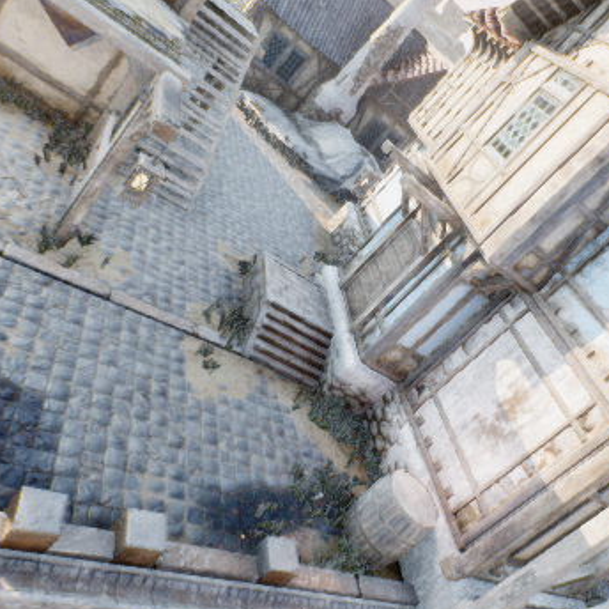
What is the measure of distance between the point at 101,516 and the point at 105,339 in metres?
2.56

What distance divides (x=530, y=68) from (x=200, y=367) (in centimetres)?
780

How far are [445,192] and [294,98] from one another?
47.7ft

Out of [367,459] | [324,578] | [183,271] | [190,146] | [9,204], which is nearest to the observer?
[324,578]

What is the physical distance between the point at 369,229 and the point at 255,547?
10245 millimetres

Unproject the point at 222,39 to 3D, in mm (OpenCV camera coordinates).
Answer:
(-1832, -6156, 13233)

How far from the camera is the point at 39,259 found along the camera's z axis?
8.29m

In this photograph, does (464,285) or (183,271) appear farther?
(183,271)

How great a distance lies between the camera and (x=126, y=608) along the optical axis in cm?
570

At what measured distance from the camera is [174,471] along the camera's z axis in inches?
285

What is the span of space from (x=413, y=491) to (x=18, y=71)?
9.82m

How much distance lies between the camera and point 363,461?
9788mm

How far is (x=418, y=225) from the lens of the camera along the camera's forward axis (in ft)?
35.0

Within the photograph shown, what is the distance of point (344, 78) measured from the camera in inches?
848

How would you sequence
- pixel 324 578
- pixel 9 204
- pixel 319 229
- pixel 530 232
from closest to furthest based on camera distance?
pixel 324 578 < pixel 530 232 < pixel 9 204 < pixel 319 229

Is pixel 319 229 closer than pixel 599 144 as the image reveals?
No

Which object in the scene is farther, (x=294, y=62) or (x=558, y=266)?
(x=294, y=62)

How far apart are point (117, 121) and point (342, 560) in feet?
28.1

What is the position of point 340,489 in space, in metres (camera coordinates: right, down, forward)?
(0.59, 2.74, 8.60)

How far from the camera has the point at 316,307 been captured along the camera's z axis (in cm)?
1114

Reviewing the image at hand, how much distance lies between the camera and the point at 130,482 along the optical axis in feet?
22.2

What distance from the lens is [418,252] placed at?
10.2m

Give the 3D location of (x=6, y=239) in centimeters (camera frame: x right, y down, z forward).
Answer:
(-395, -90, 824)
